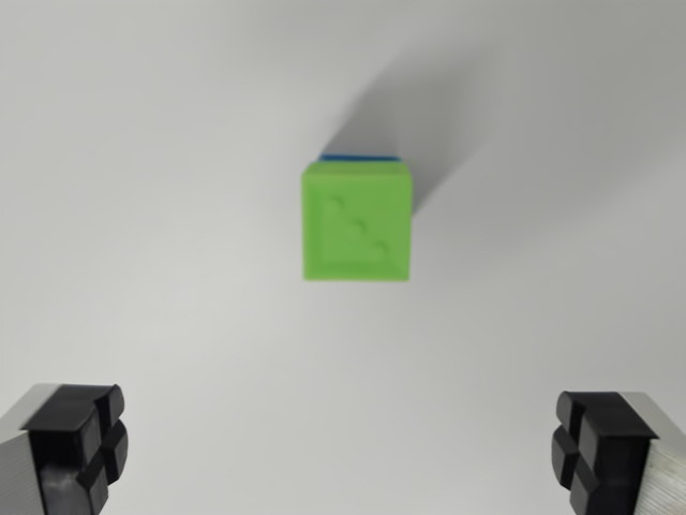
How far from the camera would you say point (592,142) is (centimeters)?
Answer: Estimated at 35.5 cm.
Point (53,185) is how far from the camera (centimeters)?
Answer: Roughly 36.8 cm from the viewpoint.
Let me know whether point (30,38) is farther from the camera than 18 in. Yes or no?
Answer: no
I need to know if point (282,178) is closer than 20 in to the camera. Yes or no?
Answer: yes
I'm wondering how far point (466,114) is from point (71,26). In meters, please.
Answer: 0.253 m
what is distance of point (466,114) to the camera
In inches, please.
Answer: Looks like 13.8 in.
